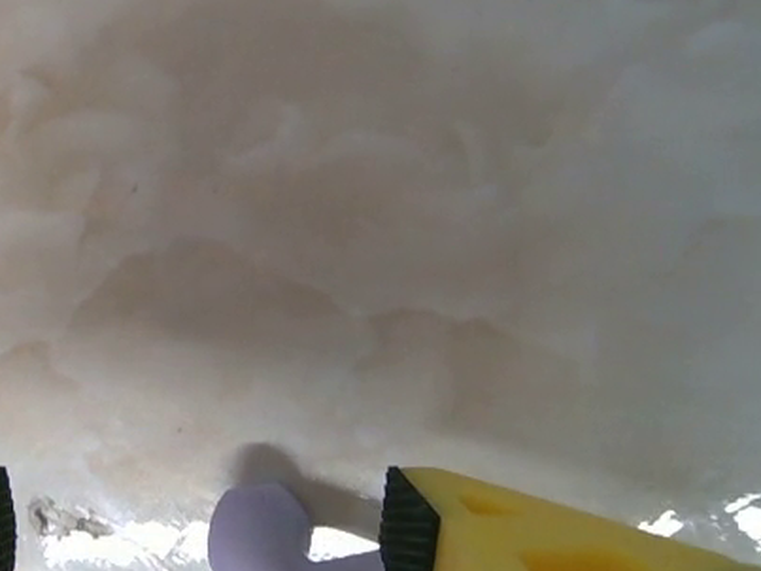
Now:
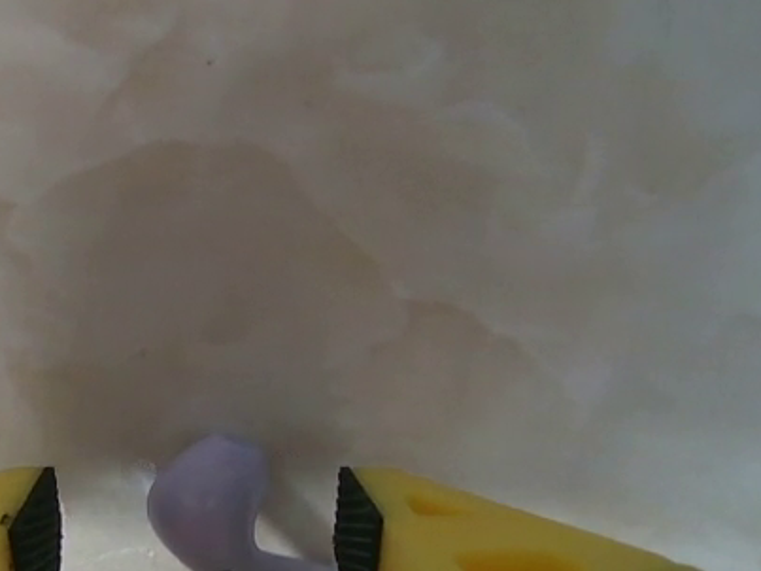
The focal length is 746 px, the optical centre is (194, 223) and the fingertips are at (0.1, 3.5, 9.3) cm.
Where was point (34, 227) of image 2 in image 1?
[69, 355]
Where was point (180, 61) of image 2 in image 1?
[115, 197]
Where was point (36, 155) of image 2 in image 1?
[50, 302]
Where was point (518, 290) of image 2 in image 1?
[462, 275]
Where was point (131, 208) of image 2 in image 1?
[126, 317]
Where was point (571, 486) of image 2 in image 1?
[606, 448]
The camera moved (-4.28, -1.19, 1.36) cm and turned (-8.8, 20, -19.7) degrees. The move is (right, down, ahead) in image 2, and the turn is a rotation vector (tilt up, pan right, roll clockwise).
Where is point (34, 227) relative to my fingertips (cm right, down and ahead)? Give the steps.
Match in image 1: (69, 355)
Lens distortion: small
Corrected for the turn = (69, 355) rotated by (8.8, -20, 19.7) degrees = (-244, 146)
Parallax in x = -244 − 34 = -278 px
Pixels from centre = -244 − 194 = -438 px
Depth = (focal length × move right − pixels from centre × move ahead) / parallax = (746 × (-4.28) − (-438) × 1.36) / (-278) = (-3192.88 − (-595.68)) / (-278) = -2597.2 / (-278) = 9.3 cm
Right of the camera = (x − centre x) × depth / focal length = (34 − 194) × 9.3 / 746 = -2.0 cm
Down from the camera = (y − centre y) × depth / focal length = (227 − 223) × 9.3 / 746 = 0.0 cm
From the fingertips = (right, down, depth) − fingertips = (-2.0, 0.0, 9.3) − (0.1, 3.5, 9.3) = (-2.1, -3.5, 0.0) cm
Between the fingers? no
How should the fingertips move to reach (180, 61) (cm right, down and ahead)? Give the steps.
Match in image 1: (115, 197)
Lens distortion: small
Corrected for the turn = (115, 197) rotated by (8.8, -20, 19.7) degrees = (-133, -4)
Parallax in x = -133 − 180 = -313 px
Pixels from centre = -133 − 194 = -327 px
Depth = (focal length × move right − pixels from centre × move ahead) / parallax = (746 × (-4.28) − (-327) × 1.36) / (-313) = (-3192.88 − (-444.72)) / (-313) = -2748.16 / (-313) = 8.8 cm
Right of the camera = (x − centre x) × depth / focal length = (180 − 194) × 8.8 / 746 = -0.2 cm
Down from the camera = (y − centre y) × depth / focal length = (61 − 223) × 8.8 / 746 = -1.9 cm
From the fingertips = (right, down, depth) − fingertips = (-0.2, -1.9, 8.8) − (0.1, 3.5, 9.3) = (-0.3, -5.4, -0.5) cm
Between the fingers? no
